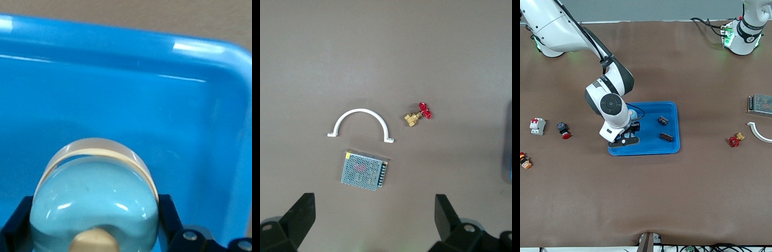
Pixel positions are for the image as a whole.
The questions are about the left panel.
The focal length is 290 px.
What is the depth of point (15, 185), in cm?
20.1
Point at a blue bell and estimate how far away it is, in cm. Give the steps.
Position in the image: (94, 209)
Edge pixels: (31, 208), (158, 208)
Size in pixels = 158 - 31 = 127 px
Actual size: about 5.4 cm
Distance = focal length * actual size / size in pixels = 290 * 5.4 / 127 = 12.3 cm
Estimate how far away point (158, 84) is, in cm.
18.6
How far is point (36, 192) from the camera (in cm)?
12.7
